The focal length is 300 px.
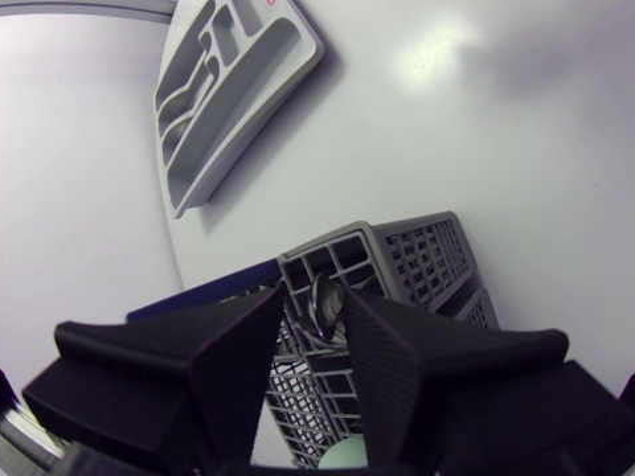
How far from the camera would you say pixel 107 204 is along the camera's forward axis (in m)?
0.580

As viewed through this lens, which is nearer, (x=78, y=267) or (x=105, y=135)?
(x=78, y=267)

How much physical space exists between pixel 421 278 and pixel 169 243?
66.6 centimetres

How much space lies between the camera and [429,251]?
0.148 m

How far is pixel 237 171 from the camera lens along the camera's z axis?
401 mm

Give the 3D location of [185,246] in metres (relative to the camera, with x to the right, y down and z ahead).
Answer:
(-0.272, 0.021, 0.580)

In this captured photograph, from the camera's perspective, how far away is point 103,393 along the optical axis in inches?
1.41

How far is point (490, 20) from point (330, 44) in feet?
0.533

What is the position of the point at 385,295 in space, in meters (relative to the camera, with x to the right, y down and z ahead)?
(0.027, 0.023, 0.116)

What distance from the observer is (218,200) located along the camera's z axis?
449 millimetres

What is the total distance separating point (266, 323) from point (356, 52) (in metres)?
0.255

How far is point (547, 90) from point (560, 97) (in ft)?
0.035

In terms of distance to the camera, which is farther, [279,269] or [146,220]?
[146,220]

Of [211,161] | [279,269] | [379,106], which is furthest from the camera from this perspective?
[211,161]

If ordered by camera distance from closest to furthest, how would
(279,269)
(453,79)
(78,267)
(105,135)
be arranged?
(279,269) < (453,79) < (78,267) < (105,135)

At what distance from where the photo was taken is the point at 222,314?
72 millimetres

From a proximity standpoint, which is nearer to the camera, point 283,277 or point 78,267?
point 283,277

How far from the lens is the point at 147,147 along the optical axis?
69.0 cm

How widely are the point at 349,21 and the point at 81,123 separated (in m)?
0.740

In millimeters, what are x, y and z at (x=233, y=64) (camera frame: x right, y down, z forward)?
(-101, -206, 304)

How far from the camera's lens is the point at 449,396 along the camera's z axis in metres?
0.038

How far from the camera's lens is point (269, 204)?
36.0 cm

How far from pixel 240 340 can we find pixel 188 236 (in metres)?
0.551
